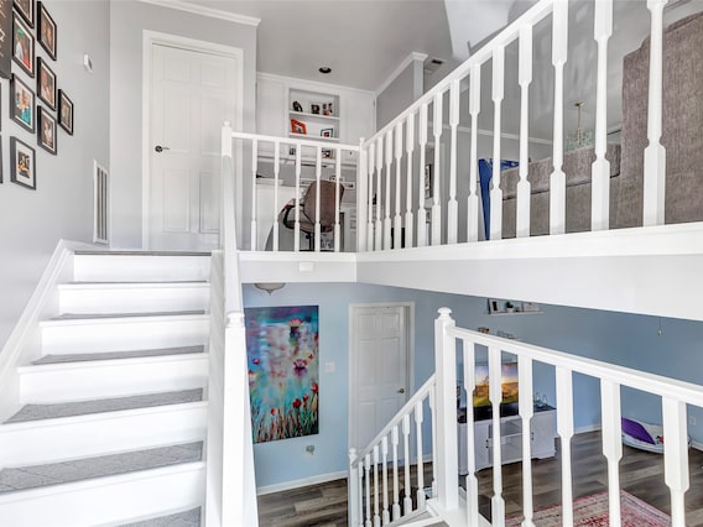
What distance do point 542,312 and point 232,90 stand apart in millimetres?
4878

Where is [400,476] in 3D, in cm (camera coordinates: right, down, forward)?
(58, 253, 449)

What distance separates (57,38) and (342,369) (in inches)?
150

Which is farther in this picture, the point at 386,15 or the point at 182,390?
the point at 386,15

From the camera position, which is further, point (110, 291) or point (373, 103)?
point (373, 103)

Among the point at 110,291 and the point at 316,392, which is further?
the point at 316,392

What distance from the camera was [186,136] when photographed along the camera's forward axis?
3.52m

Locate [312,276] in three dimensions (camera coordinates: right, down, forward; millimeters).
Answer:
(-287, 95, 2784)

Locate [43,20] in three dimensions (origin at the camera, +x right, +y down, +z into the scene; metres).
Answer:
(-1.62, -1.28, 1.99)

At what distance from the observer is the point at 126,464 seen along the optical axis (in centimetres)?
144

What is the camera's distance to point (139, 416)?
5.18 ft

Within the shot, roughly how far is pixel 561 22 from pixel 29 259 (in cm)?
243

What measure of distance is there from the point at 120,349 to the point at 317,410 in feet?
9.22

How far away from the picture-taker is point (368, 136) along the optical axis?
499 centimetres

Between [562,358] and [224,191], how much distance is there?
5.98 ft

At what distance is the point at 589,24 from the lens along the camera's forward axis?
3.30 metres

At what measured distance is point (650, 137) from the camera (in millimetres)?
941

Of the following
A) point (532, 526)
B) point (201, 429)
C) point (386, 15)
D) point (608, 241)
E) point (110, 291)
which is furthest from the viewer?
point (386, 15)

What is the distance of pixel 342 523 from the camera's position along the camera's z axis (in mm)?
3711

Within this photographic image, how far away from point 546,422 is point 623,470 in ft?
3.06

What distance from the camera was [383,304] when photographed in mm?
4689

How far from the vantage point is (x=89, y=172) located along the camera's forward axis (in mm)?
2737

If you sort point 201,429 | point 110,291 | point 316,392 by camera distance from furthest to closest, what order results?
point 316,392
point 110,291
point 201,429
